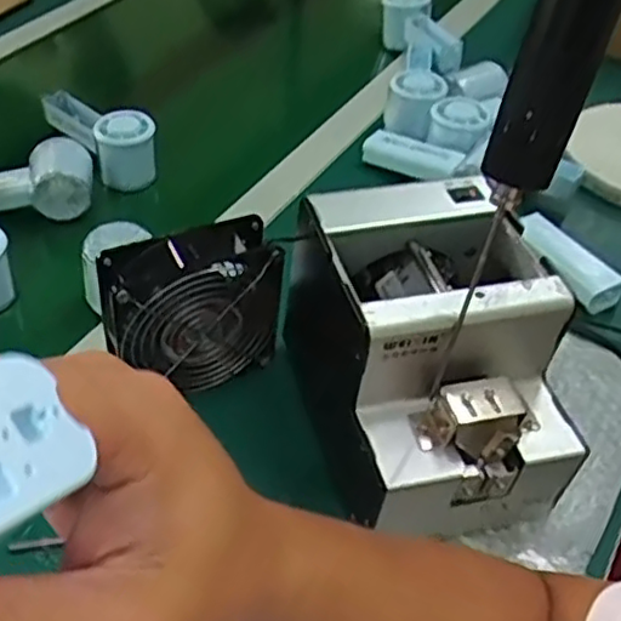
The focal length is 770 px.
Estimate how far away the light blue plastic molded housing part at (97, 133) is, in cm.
77.8
